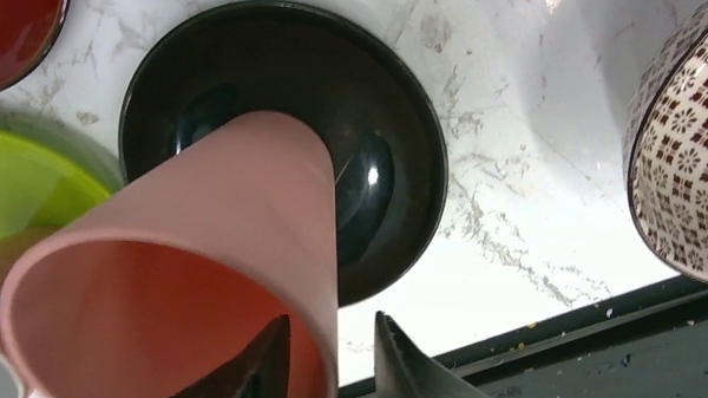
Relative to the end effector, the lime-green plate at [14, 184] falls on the left.
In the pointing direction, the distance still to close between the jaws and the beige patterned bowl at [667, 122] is 8.2cm.
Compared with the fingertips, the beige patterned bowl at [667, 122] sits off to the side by 13.5cm to the right.
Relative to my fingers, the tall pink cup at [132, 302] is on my left.
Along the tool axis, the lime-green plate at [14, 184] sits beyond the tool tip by 10.5cm.
